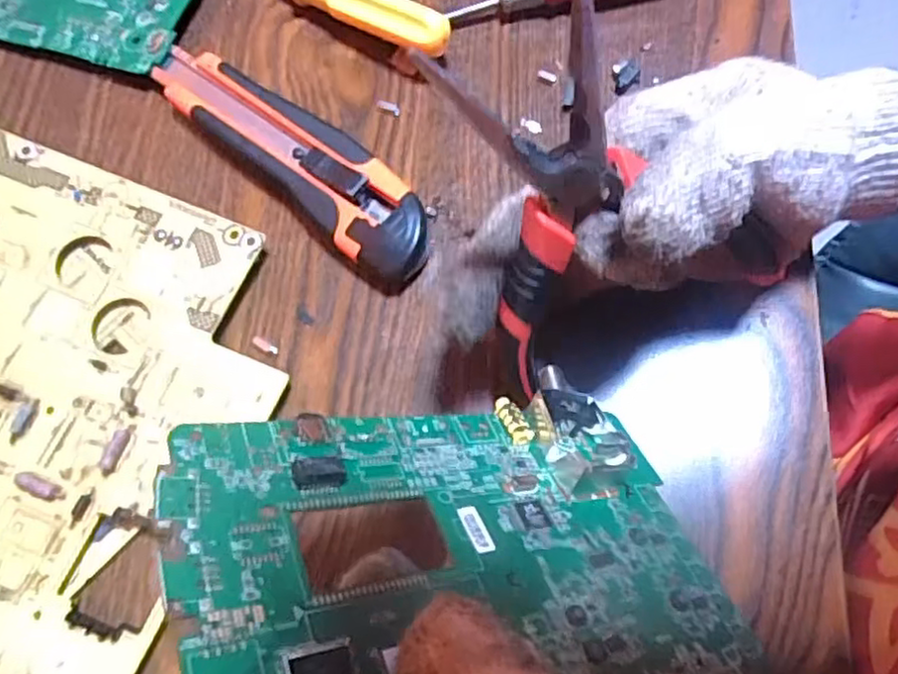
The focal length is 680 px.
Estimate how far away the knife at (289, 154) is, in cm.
29.9
